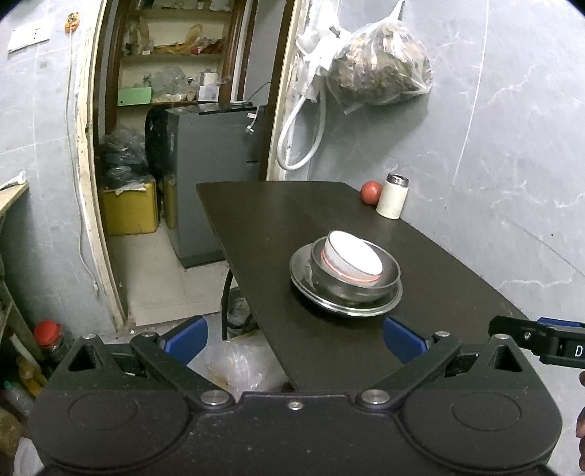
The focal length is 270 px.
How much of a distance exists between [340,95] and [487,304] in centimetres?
61.6

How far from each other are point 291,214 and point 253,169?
0.900m

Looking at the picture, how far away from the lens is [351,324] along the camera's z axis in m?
0.343

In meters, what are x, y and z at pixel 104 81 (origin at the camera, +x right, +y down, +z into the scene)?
(-1.373, -1.215, 1.300)

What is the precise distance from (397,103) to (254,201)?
482 millimetres

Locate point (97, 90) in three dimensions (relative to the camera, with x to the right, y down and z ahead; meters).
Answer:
(-0.691, -0.558, 0.633)

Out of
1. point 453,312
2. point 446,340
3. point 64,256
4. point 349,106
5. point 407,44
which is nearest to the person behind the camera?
point 446,340

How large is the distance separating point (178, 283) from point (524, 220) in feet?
5.017

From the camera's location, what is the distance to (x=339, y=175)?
0.933m

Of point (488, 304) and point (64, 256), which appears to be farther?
point (64, 256)

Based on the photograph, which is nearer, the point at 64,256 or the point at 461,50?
the point at 461,50

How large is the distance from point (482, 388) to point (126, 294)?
1.561m

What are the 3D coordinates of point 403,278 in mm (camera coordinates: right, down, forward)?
(192, 49, 461)

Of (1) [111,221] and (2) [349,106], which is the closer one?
(2) [349,106]

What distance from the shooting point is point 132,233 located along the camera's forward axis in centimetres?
170.7

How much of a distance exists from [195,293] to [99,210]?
27.82 inches

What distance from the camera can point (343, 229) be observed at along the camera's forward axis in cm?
58.6

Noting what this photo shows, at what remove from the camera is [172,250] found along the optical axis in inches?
65.43

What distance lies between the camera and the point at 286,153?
1.035 metres

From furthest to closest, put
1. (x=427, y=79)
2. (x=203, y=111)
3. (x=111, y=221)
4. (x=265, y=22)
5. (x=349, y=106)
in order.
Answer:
(x=111, y=221), (x=265, y=22), (x=203, y=111), (x=349, y=106), (x=427, y=79)

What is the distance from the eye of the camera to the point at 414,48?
46.6 centimetres

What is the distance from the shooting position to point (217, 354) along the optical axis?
729 millimetres

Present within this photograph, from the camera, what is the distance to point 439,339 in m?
0.090
